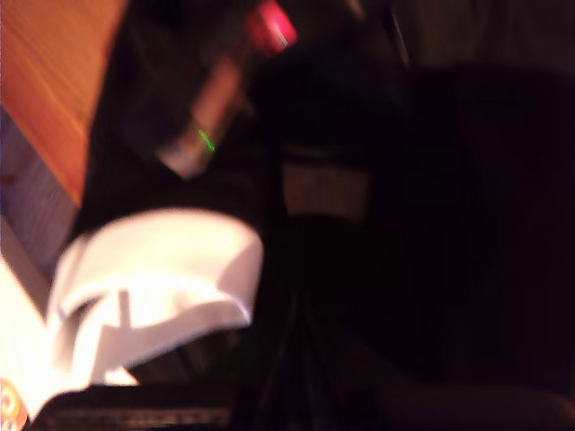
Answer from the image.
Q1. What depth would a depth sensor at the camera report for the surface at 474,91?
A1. That's 16.7 centimetres.

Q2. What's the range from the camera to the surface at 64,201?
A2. It's about 28.2 centimetres away.

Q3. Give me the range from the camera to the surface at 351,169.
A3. 19.1 centimetres.

